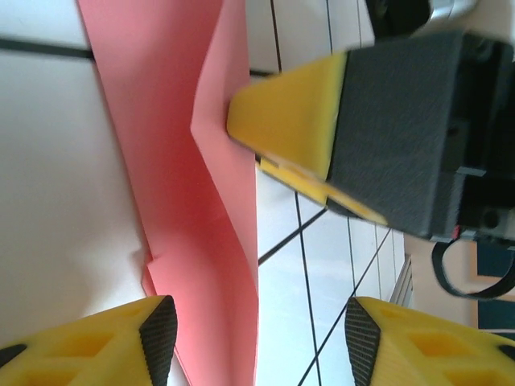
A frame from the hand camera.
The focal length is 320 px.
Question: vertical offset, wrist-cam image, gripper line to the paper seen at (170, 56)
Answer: 6.6 centimetres up

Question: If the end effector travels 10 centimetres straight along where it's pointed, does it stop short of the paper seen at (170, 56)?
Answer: no

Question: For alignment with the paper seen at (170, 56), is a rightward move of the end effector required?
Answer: no

